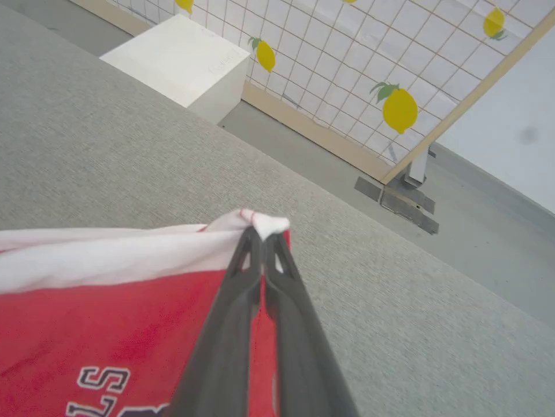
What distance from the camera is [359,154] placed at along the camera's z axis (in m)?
0.78

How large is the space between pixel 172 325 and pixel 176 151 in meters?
0.14

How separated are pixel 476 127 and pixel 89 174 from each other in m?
0.89

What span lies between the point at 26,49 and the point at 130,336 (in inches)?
11.60

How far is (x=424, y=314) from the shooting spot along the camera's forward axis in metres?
0.23

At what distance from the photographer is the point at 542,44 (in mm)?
595

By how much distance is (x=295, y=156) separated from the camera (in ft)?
2.57

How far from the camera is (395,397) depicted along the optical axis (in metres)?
0.19

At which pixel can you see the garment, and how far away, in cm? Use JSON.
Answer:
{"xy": [54, 307], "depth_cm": 14.0}

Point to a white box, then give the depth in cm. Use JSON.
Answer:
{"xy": [176, 58], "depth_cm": 61.9}

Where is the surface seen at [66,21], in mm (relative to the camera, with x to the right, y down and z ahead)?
(-642, -571, 790)

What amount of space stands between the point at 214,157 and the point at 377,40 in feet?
1.62

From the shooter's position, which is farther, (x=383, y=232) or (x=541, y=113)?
(x=541, y=113)

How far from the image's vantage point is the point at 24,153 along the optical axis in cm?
18.8

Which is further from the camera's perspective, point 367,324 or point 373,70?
point 373,70

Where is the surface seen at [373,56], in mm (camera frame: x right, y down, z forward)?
(193, -306, 590)

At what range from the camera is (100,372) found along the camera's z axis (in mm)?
134

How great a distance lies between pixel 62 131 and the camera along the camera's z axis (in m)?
0.21

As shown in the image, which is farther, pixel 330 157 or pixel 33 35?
pixel 330 157
